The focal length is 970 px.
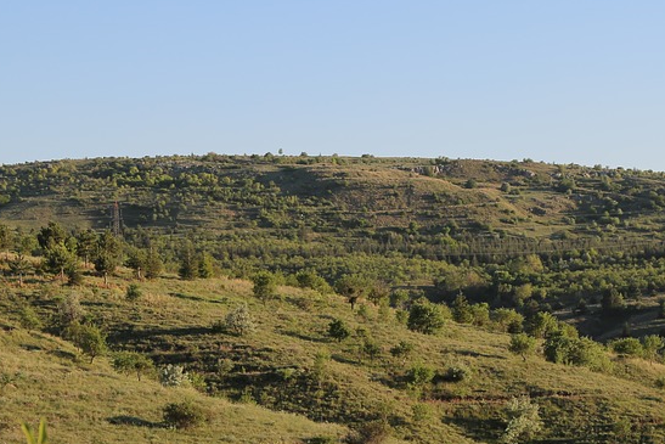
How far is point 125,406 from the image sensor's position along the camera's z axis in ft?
200

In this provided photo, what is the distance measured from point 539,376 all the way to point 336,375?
17.2m

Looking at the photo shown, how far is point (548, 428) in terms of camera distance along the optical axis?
220 feet

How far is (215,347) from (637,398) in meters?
33.1

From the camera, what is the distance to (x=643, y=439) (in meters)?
65.2

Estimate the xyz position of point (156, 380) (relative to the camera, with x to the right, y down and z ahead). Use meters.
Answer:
(-12.52, 11.38, 70.00)

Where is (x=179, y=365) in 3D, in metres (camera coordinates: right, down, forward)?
(-11.22, 10.68, 72.24)

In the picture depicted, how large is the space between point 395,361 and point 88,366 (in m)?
23.7

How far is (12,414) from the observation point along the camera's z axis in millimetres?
55552

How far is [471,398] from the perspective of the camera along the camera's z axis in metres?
72.7

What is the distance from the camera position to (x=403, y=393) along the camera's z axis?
7102 centimetres

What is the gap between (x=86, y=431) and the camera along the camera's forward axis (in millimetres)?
56350

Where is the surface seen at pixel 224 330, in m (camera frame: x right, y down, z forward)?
(-8.69, 8.87, 79.40)

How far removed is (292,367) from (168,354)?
9710 mm

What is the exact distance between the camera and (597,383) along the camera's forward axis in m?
76.2

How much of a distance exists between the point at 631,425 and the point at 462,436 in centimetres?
1255

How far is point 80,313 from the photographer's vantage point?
7951 centimetres
